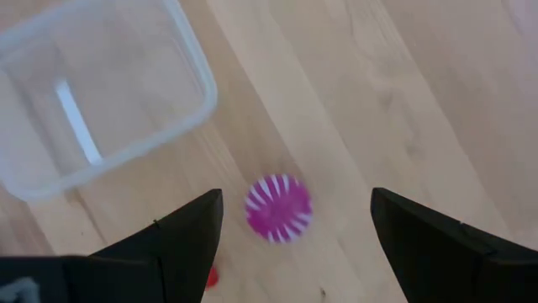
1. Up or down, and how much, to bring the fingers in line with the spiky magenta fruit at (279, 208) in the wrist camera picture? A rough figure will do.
down 59mm
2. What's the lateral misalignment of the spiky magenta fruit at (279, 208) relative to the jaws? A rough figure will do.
left 3mm
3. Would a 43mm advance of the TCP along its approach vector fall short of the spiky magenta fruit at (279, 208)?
yes
